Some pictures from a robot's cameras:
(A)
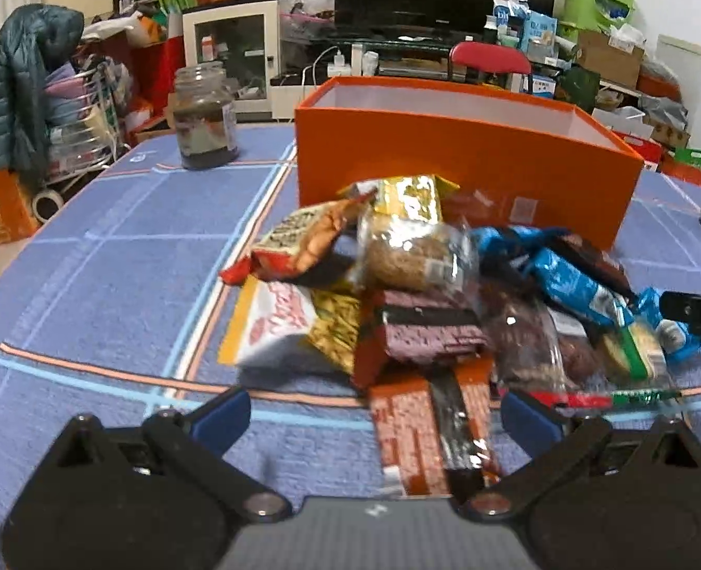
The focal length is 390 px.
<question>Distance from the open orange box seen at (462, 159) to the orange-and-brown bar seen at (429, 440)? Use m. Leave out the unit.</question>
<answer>0.204</answer>
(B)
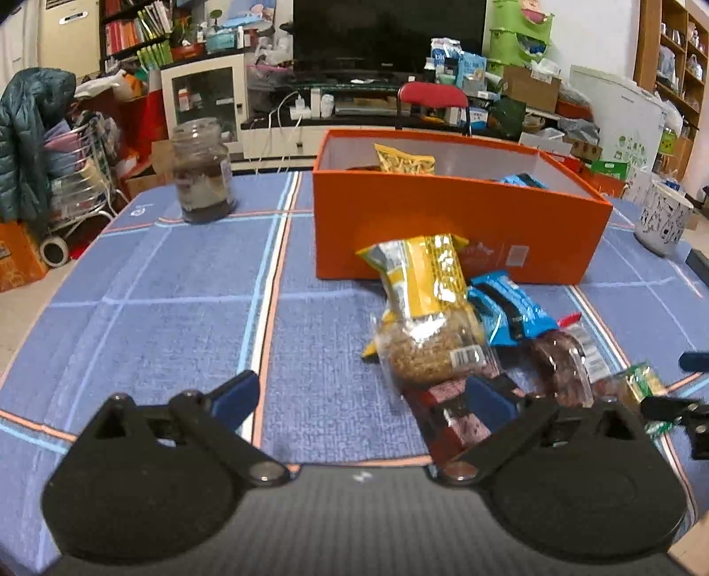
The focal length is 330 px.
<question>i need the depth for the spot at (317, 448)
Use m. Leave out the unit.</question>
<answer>0.183</answer>
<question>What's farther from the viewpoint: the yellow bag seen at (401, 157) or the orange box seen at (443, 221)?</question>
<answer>yellow bag</answer>
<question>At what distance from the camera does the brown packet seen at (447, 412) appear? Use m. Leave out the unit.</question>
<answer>0.176</answer>
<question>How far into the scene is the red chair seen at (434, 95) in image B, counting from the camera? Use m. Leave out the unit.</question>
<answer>1.167</answer>
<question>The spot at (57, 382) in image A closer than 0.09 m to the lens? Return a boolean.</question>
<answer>false</answer>
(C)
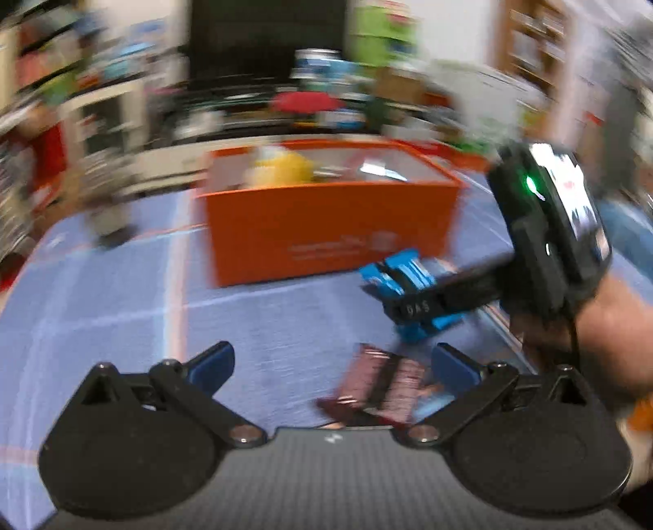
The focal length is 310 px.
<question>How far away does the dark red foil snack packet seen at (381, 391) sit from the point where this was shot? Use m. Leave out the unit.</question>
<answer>0.188</answer>
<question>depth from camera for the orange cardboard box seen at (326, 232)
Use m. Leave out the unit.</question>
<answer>0.296</answer>
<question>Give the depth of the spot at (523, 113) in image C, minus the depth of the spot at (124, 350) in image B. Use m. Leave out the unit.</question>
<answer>1.518</answer>
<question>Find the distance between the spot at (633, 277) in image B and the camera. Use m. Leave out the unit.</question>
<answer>0.338</answer>
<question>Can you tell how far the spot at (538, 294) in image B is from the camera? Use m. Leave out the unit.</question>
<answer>0.300</answer>
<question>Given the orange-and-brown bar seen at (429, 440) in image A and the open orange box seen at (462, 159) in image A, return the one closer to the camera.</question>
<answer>orange-and-brown bar</answer>
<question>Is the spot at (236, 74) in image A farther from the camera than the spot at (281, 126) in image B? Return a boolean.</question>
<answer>true</answer>
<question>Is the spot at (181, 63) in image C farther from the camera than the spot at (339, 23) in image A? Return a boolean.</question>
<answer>false</answer>
